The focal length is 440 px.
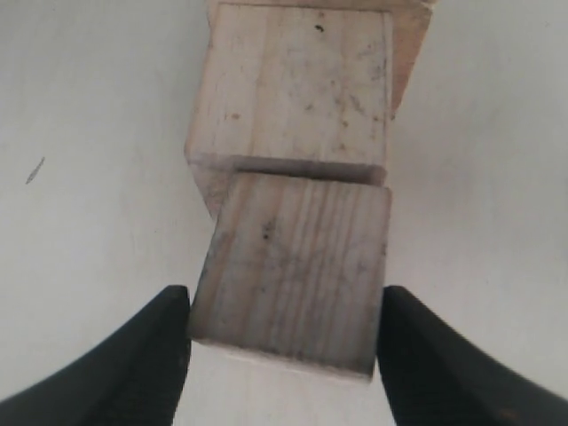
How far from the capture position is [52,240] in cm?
18.6

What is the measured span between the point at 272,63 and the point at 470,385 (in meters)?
0.105

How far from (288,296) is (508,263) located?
105 mm

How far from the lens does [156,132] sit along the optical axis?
0.678ft

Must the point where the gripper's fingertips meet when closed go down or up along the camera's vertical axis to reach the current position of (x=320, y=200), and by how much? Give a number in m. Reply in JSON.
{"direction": "up", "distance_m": 0.031}

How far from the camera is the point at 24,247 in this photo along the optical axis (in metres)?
0.185

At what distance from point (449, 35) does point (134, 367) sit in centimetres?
21.4

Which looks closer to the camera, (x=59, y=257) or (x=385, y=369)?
(x=385, y=369)

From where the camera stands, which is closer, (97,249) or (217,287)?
(217,287)

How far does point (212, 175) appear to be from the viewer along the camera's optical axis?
0.451ft

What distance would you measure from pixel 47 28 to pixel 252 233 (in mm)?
194

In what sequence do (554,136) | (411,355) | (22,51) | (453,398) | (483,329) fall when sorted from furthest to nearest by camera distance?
(22,51) → (554,136) → (483,329) → (411,355) → (453,398)

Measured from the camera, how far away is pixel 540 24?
0.224 meters

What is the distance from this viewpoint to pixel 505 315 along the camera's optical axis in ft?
0.542

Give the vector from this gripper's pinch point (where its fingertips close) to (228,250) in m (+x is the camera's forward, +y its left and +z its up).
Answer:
(0.002, 0.015, 0.017)

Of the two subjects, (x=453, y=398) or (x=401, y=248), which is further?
(x=401, y=248)

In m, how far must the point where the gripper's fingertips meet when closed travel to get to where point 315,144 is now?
0.048

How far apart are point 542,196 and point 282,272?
12.9 cm

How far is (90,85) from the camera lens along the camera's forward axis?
8.69 inches

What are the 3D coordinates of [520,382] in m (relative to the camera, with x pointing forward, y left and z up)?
(0.074, -0.040, -0.031)

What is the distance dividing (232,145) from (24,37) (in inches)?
7.08

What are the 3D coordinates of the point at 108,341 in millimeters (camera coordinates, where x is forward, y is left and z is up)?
(87, 34, -29)

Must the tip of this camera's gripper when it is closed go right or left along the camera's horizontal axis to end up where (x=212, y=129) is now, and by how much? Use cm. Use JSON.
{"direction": "left", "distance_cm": 2.0}

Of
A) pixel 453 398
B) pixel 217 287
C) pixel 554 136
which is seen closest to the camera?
pixel 453 398

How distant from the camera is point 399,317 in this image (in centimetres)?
10.2

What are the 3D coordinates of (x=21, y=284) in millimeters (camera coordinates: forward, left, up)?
(178, 105, -36)

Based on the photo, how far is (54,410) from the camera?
0.209 ft
